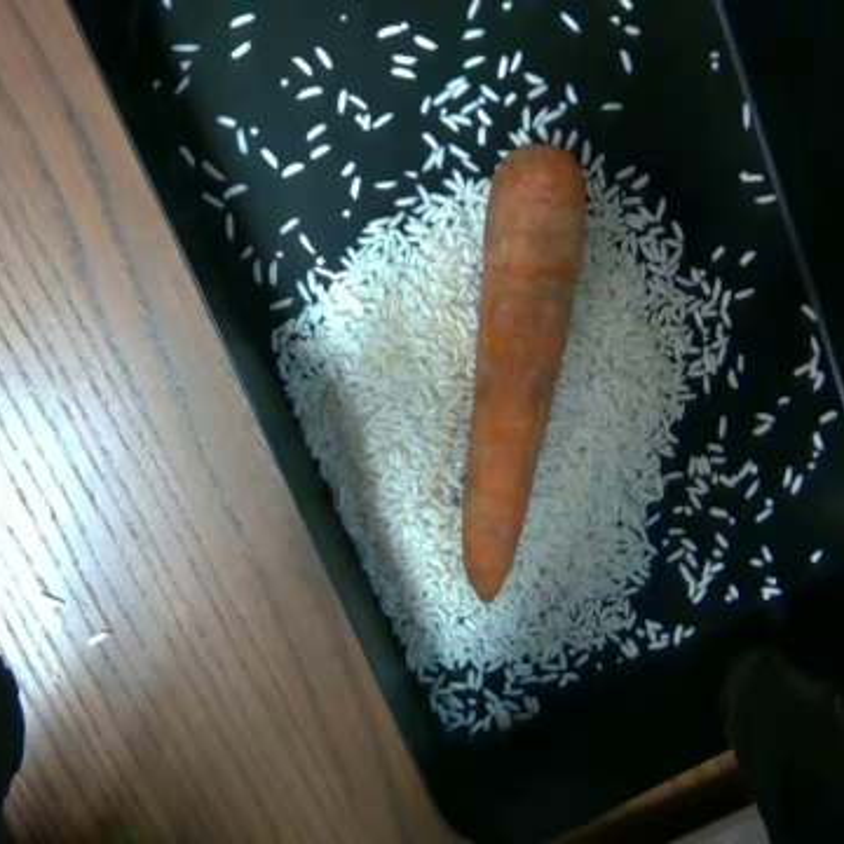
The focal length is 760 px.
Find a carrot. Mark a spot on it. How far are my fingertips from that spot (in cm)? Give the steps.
Where the fingertips would meet: pixel (361, 692), depth ≈ 9.5 cm
Carrot: pixel (538, 198), depth ≈ 20.2 cm
Forward = object depth - fingertip depth = 20.2 - 9.5 = 10.7 cm
Right of the fingertips ≈ 4.6 cm
Down from the fingertips ≈ -9.3 cm
Distance = sqrt(forward^2 + right^2 + down^2) = sqrt(10.7^2 + 4.6^2 + (-9.3)^2) = 14.9 cm
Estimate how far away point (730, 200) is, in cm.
23.5
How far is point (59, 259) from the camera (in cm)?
21.4
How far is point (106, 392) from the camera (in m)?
0.22
